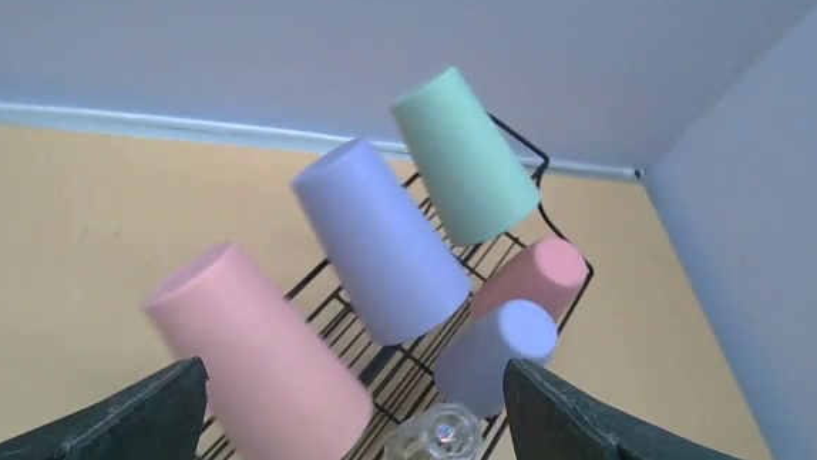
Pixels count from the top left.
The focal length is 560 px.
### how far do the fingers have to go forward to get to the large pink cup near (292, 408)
Around 2.6 inches.

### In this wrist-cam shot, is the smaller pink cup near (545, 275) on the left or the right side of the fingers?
Right.

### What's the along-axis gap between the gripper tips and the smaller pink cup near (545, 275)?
Around 9.3 inches.

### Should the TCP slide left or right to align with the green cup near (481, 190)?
Right.

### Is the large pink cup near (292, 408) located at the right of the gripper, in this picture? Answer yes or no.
No.

